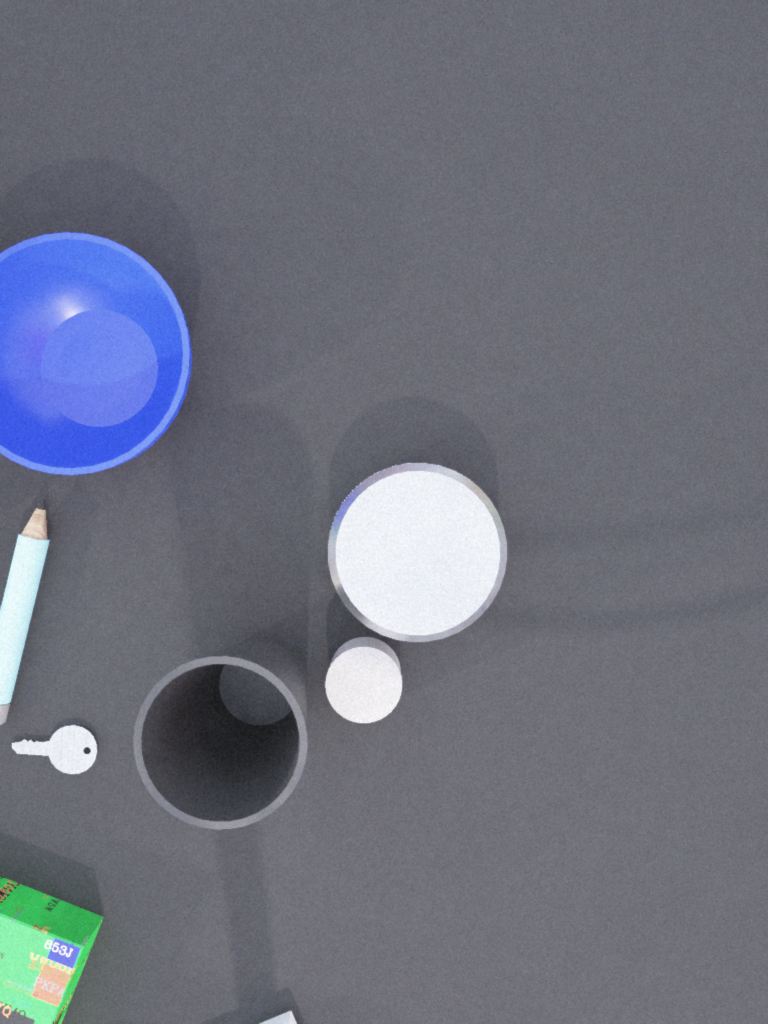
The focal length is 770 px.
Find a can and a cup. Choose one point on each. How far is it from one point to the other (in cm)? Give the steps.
Can: pixel (417, 552), depth: about 36.1 cm
Cup: pixel (225, 734), depth: about 37.2 cm
Gap in the image plane: about 12.7 cm
Depth gap = 37.2 - 36.1 = 1.1 cm
Distance = sqrt(gap in the image plane^2 + depth gap^2) = sqrt(12.7^2 + 1.1^2) = 12.7 cm
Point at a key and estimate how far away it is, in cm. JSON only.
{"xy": [65, 748], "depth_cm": 39.5}
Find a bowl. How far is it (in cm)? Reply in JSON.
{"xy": [86, 354], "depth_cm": 39.1}
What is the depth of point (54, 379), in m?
0.391
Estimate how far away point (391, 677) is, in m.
0.370
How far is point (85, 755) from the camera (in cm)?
39.5
